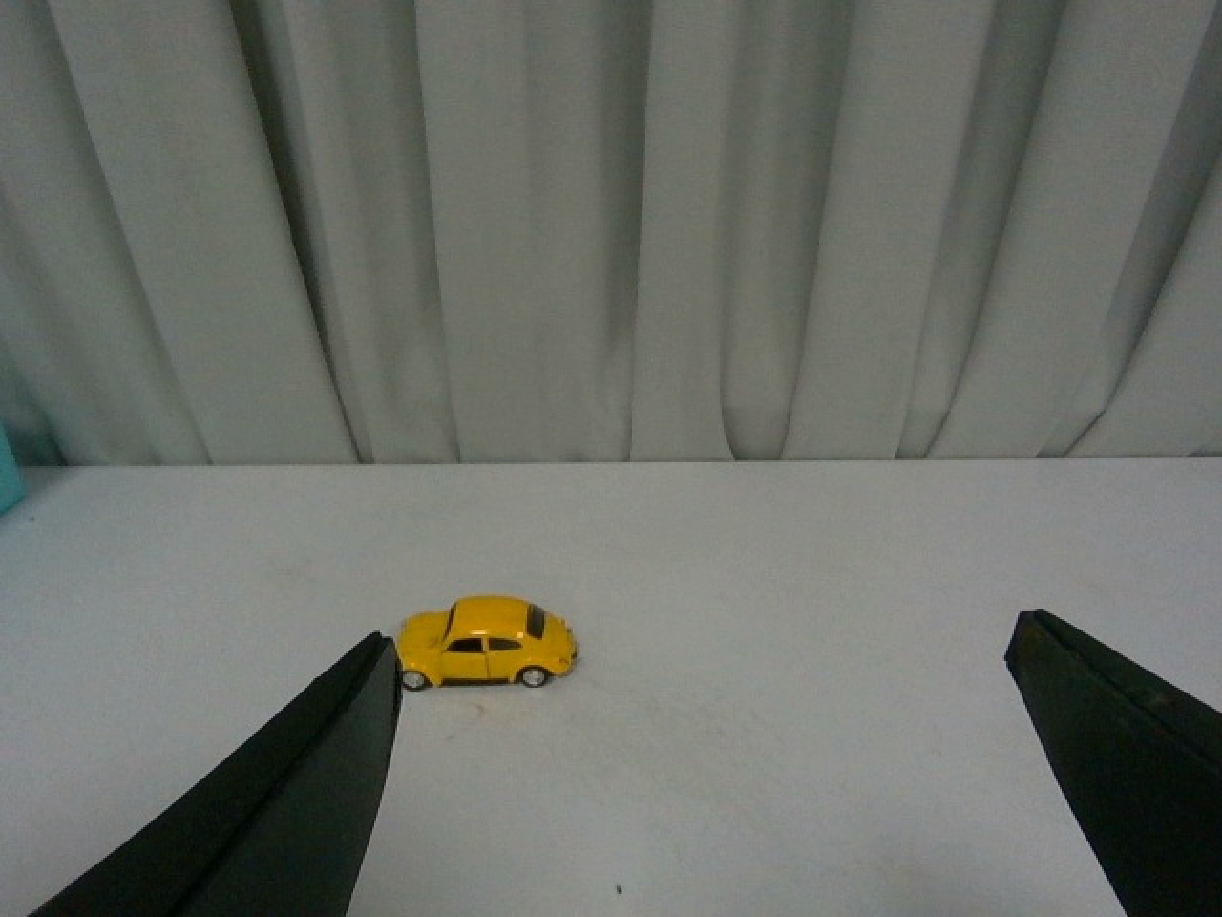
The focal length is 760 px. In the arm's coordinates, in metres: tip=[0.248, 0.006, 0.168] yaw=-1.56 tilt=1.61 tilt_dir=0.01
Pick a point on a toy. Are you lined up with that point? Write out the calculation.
Toy: pixel (493, 639)
Where the gripper would land if lowered vertically: below the image
Gap right in the image ≈ -0.076 m
Gap up in the image ≈ 0.245 m
Image right, in the arm's axes = (cos(yaw), sin(yaw)) = (cos(-1.56), sin(-1.56)) = (0.011, -1.000)
Image up, in the arm's axes = (-sin(yaw), cos(yaw)) = (1.000, 0.011)
Move = gap right × image right + gap up × image up = -0.076 × (0.011, -1.000) + 0.245 × (1.000, 0.011) = (0.244, 0.079) m
New position = tip + move = (0.248, 0.006) + (0.244, 0.079) = (0.492, 0.085) m
Length of the move = √(0.244² + 0.079²) = 0.256 m
Lined up (within 0.02 m)? 0.256 ≥ 0.02, so no
